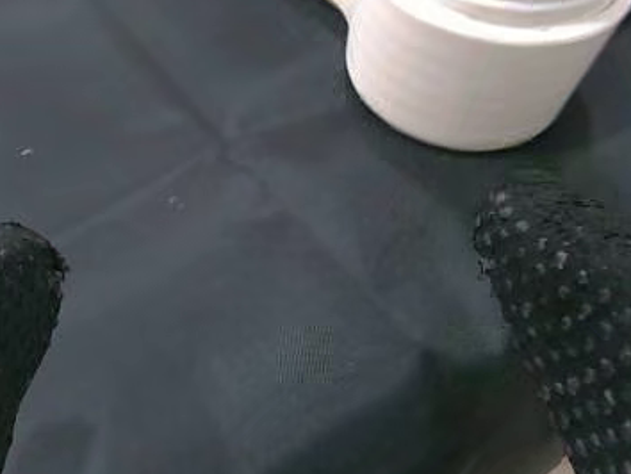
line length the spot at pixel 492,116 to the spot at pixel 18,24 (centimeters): 15.7
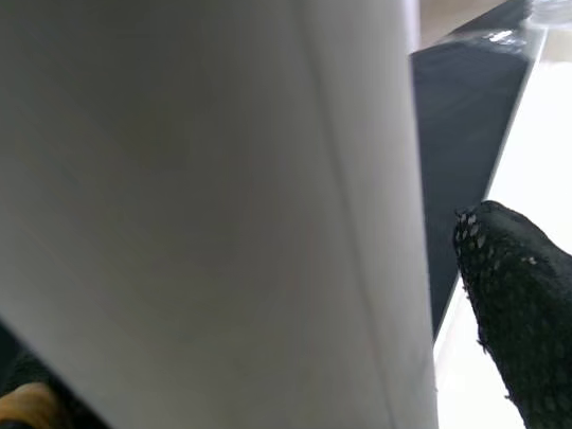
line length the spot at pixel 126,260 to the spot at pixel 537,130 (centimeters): 40.2
